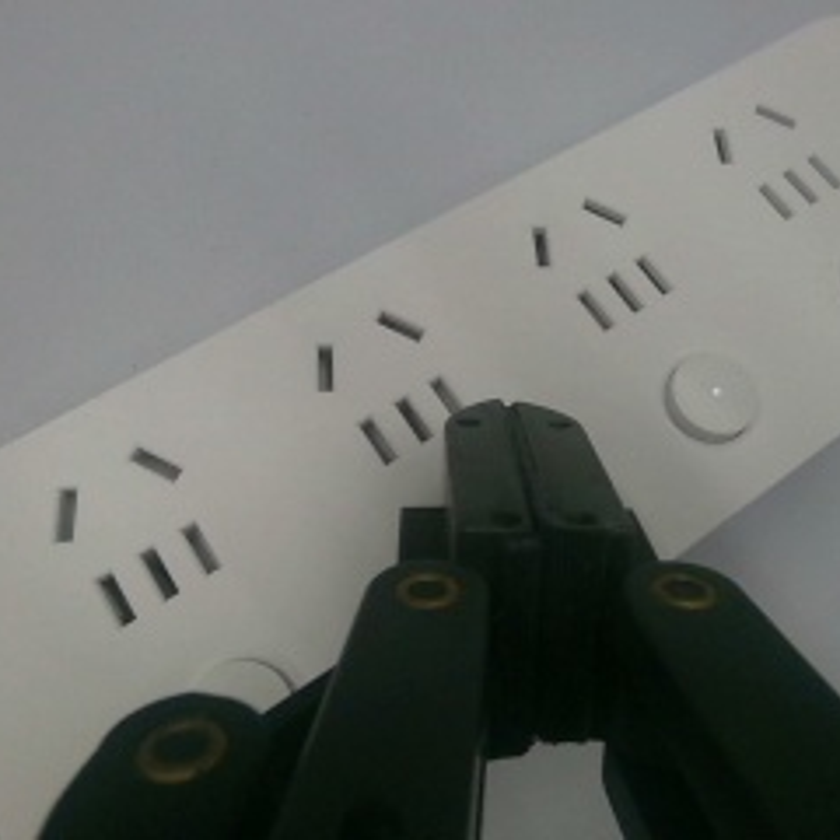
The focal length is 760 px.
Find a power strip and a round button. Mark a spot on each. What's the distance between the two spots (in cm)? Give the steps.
Power strip: at (705, 288), depth: about 12.7 cm
Round button: at (708, 386), depth: about 11.9 cm
Offset across the image: about 1.7 cm
Depth offset = 12.7 - 11.9 = 0.8 cm
Total distance = sqrt(offset across the image^2 + depth offset^2) = sqrt(1.7^2 + 0.8^2) = 1.9 cm
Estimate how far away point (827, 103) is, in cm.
14.2
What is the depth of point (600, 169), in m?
0.133
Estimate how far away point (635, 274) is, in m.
0.126
